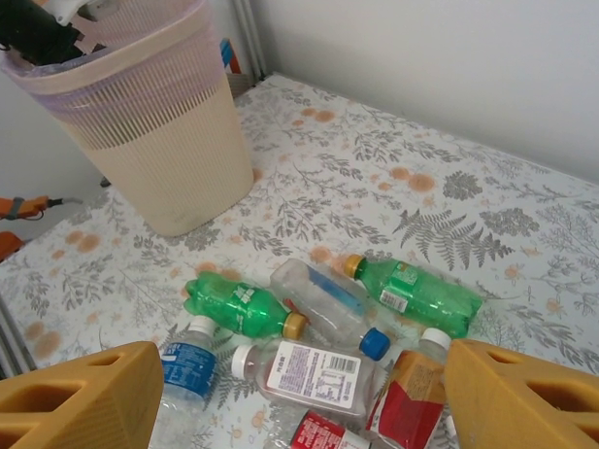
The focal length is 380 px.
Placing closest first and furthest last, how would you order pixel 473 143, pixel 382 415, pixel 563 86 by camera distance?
pixel 382 415, pixel 563 86, pixel 473 143

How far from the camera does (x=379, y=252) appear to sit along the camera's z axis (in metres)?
0.540

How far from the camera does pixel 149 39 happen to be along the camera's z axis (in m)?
0.406

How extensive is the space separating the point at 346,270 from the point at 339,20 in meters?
0.528

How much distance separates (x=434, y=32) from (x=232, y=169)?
40.1cm

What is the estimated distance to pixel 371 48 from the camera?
734mm

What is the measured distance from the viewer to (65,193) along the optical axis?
2.535ft

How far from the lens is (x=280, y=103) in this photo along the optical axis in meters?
0.829

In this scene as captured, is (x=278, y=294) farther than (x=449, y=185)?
No

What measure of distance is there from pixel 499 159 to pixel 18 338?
2.572 feet

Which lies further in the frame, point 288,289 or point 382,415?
point 288,289

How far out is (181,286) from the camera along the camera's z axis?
56.6 centimetres

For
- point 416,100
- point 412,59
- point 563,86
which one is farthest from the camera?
point 416,100

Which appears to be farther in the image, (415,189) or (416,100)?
(416,100)

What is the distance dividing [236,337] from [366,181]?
321 mm

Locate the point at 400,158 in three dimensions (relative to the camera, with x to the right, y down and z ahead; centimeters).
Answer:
(17.3, -11.2, 65.1)

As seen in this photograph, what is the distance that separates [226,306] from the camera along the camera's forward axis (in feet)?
1.517

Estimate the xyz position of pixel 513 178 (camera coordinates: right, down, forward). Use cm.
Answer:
(32.6, -7.0, 57.7)

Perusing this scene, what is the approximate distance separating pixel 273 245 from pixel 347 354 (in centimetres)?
22.0

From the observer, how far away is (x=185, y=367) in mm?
418

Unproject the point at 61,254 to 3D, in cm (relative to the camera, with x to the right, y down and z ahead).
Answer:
(-41.1, 5.1, 65.7)

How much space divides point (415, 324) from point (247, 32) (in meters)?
0.747

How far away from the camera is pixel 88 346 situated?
1.736 ft
